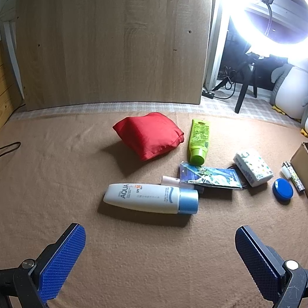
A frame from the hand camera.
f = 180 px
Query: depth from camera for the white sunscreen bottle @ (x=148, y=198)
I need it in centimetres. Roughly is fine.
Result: 27 cm
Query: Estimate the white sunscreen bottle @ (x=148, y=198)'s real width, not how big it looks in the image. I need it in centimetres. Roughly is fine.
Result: 4 cm
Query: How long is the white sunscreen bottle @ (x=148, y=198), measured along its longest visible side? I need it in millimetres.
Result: 145 mm
